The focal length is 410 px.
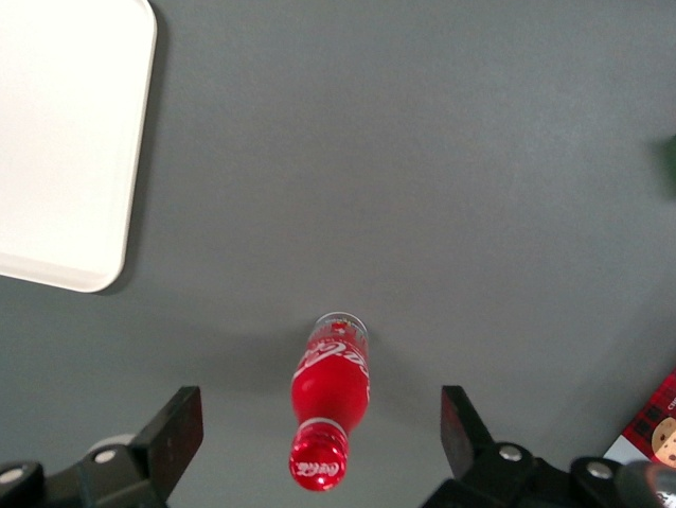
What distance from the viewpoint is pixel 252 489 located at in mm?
396

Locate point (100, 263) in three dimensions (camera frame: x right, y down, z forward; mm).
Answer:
(-216, 9, 370)

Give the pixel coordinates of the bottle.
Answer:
(330, 404)

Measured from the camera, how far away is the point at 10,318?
0.383 m

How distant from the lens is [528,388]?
0.375 m

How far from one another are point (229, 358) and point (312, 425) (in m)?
0.194

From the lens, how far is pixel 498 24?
33.9 centimetres

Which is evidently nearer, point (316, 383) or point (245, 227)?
point (316, 383)

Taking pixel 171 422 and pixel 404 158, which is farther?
pixel 404 158

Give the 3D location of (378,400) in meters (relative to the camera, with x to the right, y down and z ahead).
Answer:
(0.038, 0.137, 0.381)

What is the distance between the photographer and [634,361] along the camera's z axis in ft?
1.210

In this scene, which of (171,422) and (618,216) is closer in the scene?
(171,422)

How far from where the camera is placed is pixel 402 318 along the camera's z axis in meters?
0.371

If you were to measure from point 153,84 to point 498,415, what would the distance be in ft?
1.420

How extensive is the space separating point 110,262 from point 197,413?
0.929 ft

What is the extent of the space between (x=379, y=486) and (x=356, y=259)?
22.3 cm

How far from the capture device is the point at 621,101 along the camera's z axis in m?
0.343

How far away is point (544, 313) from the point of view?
0.366 m
